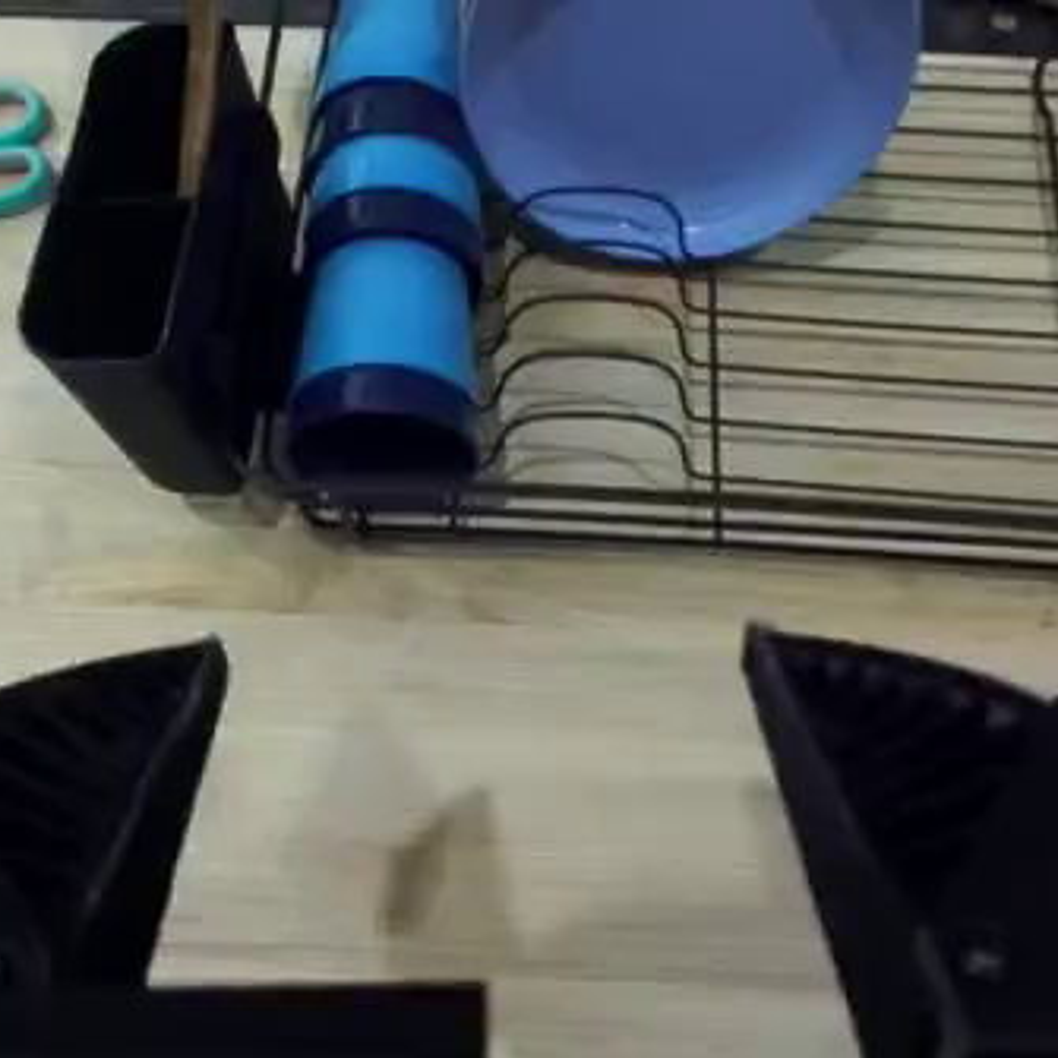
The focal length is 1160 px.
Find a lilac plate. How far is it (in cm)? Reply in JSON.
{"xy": [709, 112], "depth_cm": 48.4}
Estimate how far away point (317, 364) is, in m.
0.43
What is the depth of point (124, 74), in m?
0.44
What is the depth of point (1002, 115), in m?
0.57
